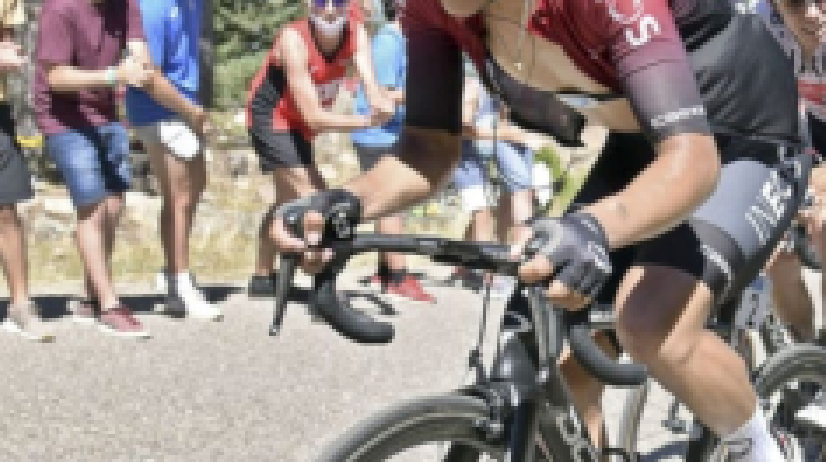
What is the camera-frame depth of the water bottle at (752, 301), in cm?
431.6
